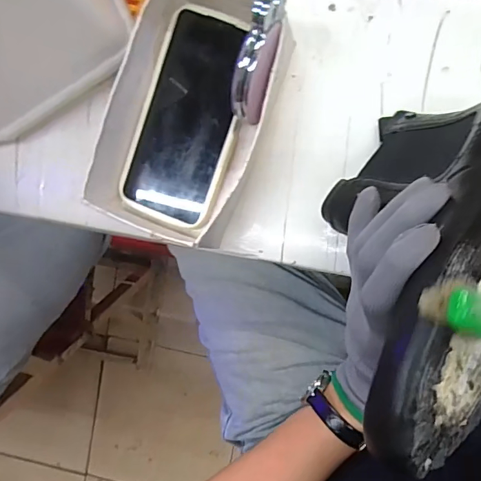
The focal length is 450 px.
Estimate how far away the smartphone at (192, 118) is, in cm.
36.5
